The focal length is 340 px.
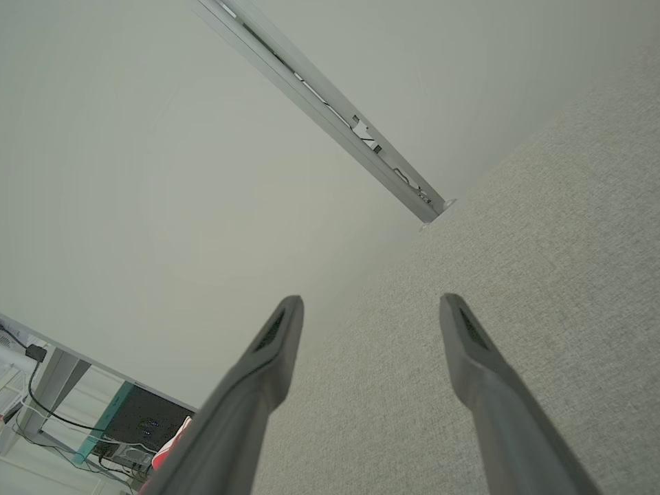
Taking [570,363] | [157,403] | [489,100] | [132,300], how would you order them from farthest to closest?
1. [157,403]
2. [132,300]
3. [489,100]
4. [570,363]

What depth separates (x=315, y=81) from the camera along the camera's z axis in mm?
660

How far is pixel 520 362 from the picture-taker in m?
0.192

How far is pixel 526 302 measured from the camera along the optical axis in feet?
0.714

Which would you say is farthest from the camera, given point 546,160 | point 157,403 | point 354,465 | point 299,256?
point 157,403

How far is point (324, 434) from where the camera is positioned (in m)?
0.306

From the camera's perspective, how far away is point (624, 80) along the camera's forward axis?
0.992ft

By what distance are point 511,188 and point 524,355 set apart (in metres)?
0.201

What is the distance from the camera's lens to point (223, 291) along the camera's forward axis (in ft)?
2.963

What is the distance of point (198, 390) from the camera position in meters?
1.097

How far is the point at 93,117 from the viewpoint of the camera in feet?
2.415

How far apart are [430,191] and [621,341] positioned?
0.598 m

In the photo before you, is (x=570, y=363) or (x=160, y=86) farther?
(x=160, y=86)

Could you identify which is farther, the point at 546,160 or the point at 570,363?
the point at 546,160

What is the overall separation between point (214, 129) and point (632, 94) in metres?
0.669

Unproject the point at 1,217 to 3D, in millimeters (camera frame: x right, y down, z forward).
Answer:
(-787, -70, 875)

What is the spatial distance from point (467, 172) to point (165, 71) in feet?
2.013

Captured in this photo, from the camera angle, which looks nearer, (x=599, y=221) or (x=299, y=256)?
(x=599, y=221)

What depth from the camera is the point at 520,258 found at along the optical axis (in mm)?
251

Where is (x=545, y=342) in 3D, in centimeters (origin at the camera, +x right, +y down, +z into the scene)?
(13.1, 5.7, 18.8)

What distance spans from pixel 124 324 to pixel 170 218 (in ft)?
1.291

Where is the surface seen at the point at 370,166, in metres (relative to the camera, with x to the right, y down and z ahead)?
(0.086, -0.167, 0.713)

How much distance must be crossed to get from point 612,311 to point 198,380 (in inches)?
44.82
